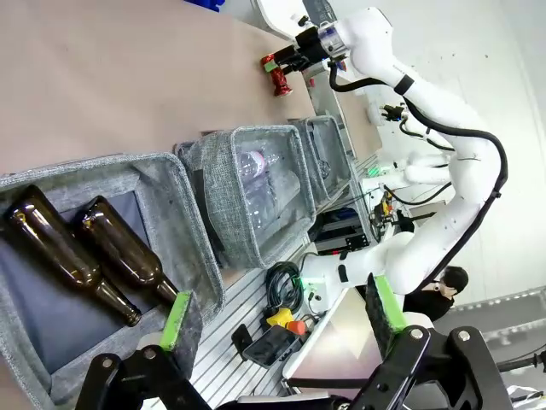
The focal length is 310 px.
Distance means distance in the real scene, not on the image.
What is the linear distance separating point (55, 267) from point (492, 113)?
12.083 feet

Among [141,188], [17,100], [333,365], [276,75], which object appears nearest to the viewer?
[17,100]

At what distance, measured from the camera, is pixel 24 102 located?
268 millimetres

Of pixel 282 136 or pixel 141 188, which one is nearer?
pixel 141 188

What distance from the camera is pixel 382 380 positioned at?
7.4cm

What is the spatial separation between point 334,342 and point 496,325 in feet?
10.200

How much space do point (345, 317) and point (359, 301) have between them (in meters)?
0.158

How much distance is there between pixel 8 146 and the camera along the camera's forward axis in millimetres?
249

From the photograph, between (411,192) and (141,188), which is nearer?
(141,188)

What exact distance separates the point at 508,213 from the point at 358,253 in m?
3.086

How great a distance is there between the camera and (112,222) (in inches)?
12.55

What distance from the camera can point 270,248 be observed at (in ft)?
1.794

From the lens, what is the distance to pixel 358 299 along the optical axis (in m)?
1.209

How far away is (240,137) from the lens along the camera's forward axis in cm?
51.2

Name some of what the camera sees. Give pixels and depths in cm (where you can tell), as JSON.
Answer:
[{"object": "red can", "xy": [277, 81], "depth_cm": 81.0}, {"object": "clear plastic bottle", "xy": [259, 202]}]

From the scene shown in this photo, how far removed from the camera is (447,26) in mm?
2565

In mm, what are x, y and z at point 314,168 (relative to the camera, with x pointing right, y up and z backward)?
(102, 101, -758)

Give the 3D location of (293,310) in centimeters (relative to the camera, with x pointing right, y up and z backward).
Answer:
(6.2, -30.2, -89.3)
